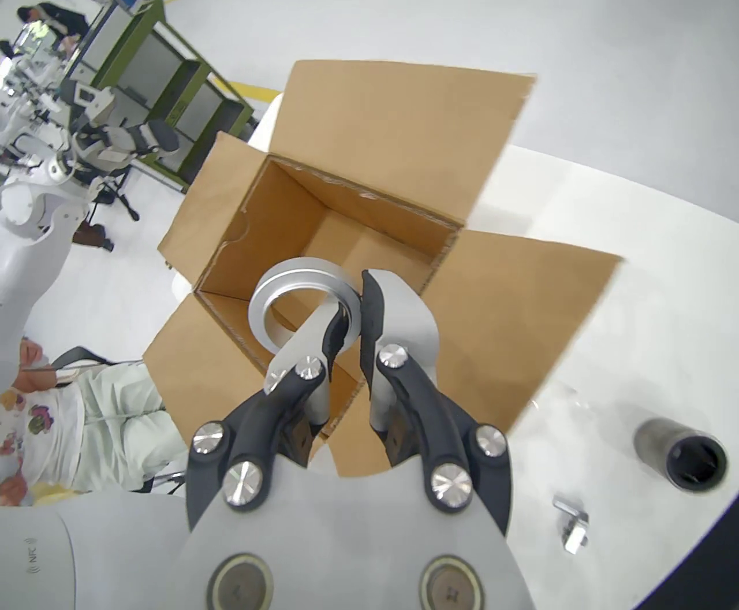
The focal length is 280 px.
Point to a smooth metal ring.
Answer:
[300,269]

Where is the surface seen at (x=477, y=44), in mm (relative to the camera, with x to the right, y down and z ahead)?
(520, -1096, 1139)

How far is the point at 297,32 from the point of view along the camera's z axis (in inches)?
68.31

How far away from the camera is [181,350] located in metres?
0.368

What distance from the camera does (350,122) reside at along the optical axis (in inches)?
11.62

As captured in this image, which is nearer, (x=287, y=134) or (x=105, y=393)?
(x=287, y=134)

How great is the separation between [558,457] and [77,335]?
10.604ft

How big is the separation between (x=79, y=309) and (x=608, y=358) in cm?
339.9

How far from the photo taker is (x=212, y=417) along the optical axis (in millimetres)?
308

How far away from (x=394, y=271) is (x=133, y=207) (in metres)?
2.802

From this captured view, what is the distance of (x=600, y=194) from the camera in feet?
1.050

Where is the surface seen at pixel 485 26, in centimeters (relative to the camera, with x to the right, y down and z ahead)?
(56.5, -119.0, 114.1)

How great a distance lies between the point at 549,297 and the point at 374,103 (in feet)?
0.814

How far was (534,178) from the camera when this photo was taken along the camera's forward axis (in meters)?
0.362

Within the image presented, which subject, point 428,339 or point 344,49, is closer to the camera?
point 428,339

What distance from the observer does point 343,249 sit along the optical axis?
0.485 metres

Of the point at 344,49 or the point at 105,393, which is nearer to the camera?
the point at 105,393

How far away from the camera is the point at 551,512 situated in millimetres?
283
